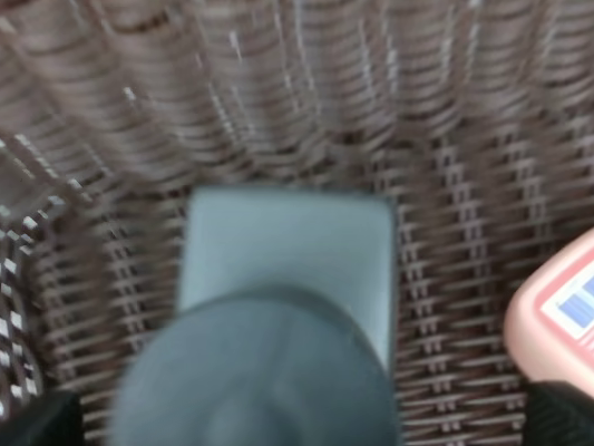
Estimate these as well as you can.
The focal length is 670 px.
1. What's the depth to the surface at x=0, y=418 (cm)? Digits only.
18.6
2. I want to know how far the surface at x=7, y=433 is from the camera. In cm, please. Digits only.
10.0
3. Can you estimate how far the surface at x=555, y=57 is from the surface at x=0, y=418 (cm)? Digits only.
18.1
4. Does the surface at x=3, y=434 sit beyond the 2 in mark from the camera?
Yes.
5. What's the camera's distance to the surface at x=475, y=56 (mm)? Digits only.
179
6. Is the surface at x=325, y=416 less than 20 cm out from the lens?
Yes.
